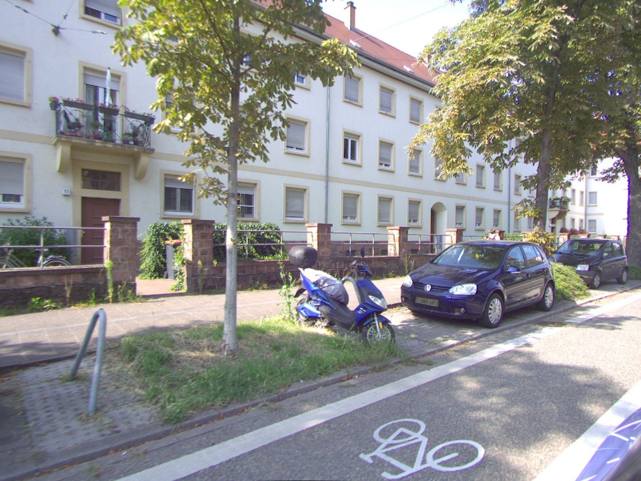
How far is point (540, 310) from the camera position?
28.6 feet

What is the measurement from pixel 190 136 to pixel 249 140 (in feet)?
2.28

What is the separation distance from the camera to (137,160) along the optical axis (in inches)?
511

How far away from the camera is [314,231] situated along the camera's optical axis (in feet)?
36.4

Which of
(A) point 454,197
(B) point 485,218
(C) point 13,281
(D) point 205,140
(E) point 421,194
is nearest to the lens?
(D) point 205,140

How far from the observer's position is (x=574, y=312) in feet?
28.2

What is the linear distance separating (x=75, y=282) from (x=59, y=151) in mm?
6192

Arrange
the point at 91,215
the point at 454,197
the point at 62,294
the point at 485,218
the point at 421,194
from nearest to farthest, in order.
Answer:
the point at 62,294 → the point at 91,215 → the point at 421,194 → the point at 454,197 → the point at 485,218

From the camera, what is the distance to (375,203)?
21.6 meters

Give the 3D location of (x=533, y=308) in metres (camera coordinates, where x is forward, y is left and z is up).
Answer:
(8.95, -4.68, -1.43)

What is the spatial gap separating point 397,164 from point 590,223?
34032mm

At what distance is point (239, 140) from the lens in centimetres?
505

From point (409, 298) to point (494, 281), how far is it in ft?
4.87

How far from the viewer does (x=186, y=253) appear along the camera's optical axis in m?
8.77

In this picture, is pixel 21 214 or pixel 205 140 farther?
pixel 21 214

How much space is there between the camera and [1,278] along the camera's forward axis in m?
6.32

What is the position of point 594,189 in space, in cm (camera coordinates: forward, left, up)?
(4503, -3012, 544)

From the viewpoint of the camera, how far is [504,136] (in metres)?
10.7

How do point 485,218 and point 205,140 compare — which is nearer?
point 205,140

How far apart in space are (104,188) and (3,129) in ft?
13.9

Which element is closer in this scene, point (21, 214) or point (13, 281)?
point (13, 281)

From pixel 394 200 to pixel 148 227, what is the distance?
48.6 ft

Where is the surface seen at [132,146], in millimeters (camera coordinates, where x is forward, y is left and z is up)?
(12439, 6006, 2889)
